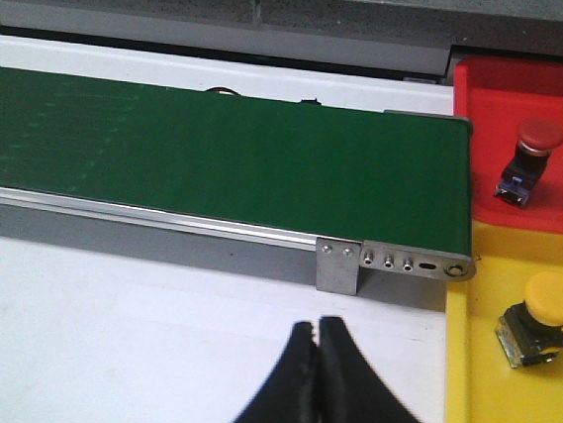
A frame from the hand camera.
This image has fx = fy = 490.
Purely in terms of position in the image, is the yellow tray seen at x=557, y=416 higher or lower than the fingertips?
lower
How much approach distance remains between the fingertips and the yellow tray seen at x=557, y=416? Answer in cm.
17.3 cm
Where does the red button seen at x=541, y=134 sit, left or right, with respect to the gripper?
right
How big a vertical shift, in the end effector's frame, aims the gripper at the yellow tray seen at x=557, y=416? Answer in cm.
down 17.0 cm
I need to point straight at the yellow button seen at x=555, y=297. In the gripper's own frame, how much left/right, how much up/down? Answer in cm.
right 14.8 cm; down 8.1 cm
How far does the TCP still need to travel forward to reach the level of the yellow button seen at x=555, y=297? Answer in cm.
17.7 cm
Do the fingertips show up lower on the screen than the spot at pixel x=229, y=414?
no
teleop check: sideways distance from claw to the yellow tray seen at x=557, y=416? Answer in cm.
right 16.3 cm
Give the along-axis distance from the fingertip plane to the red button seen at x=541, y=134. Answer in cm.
31.2 cm
